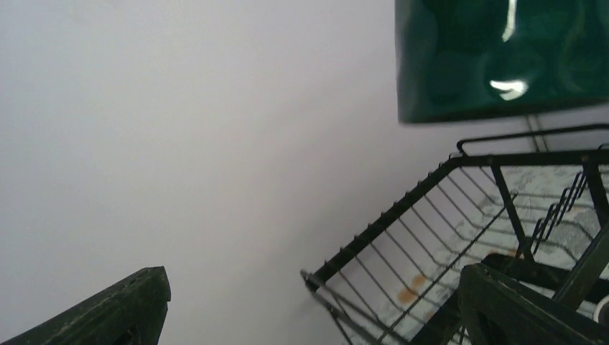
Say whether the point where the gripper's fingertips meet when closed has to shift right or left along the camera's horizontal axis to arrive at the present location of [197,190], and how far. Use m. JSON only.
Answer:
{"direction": "left", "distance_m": 0.157}

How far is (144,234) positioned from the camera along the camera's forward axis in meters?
0.418

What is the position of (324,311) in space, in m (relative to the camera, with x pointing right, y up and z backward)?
(0.032, -0.245, -0.544)

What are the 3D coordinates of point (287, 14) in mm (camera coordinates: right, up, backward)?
(-29, 251, -496)

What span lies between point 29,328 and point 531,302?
20.01 inches

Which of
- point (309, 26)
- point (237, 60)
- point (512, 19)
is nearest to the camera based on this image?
point (512, 19)

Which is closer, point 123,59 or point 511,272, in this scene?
point 123,59

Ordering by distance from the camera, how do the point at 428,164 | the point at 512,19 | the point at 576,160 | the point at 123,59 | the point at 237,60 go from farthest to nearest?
1. the point at 428,164
2. the point at 237,60
3. the point at 123,59
4. the point at 576,160
5. the point at 512,19

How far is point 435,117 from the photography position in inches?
5.32

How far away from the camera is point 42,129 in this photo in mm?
369

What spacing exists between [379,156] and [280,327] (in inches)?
13.58

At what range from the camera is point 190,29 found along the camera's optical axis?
43.6 centimetres

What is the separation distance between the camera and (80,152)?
38.6 cm

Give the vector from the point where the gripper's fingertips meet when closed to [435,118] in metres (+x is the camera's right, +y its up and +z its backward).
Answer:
(0.055, 0.058, -0.040)

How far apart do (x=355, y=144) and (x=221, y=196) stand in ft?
0.827

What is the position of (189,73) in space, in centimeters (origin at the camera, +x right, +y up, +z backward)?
(-16.4, 13.8, -43.8)

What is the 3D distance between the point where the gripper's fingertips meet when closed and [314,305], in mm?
481

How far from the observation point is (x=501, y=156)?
36.8cm

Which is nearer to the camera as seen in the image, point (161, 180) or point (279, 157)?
point (161, 180)

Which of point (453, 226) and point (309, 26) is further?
point (453, 226)

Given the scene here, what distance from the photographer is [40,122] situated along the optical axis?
36.9 cm

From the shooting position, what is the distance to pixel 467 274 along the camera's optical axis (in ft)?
0.294

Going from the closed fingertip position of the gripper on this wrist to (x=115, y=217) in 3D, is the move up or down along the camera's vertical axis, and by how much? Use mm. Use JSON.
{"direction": "down", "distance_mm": 25}

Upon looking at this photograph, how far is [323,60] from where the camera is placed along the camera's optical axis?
20.72 inches

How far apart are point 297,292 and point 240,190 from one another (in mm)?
199

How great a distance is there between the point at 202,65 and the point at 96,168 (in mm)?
197

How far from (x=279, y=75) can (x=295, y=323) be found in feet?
1.342
